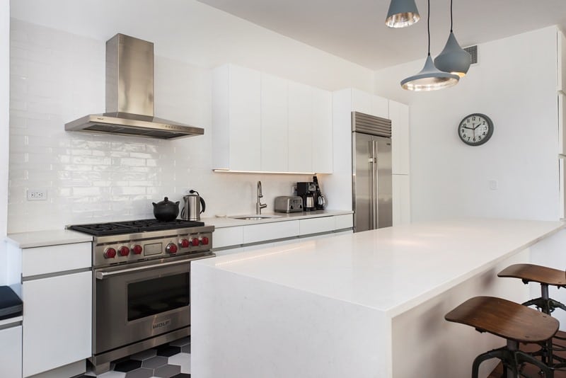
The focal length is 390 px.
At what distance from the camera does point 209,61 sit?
3.86 metres

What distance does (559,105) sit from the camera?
4.43 metres

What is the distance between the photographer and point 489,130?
486 cm

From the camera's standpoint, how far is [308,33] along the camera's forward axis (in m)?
4.56

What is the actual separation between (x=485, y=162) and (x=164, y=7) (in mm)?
4162

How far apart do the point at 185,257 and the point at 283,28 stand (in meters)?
2.86

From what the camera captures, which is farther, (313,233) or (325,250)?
(313,233)

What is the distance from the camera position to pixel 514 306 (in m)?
1.82

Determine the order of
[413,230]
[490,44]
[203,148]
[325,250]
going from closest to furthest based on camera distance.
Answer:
[325,250] → [413,230] → [203,148] → [490,44]

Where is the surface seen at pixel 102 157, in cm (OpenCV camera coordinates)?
(-145, -25, 310)

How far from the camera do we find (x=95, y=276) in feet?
8.18

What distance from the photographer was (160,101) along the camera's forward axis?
3477 mm

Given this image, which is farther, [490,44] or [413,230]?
[490,44]

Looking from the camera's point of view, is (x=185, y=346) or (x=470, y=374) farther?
(x=185, y=346)

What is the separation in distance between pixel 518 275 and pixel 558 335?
1478mm

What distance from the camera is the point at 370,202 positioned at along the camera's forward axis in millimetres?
4859

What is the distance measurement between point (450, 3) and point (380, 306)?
3732mm

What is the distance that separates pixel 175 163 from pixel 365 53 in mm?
3176

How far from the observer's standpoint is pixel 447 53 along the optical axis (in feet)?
8.45

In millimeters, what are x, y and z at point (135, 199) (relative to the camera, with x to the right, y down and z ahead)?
(-1261, 88, 3295)

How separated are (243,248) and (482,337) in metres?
1.96

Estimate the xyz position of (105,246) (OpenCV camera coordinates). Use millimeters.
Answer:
(-1161, 376, 2514)

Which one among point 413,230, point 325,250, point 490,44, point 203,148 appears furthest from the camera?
point 490,44
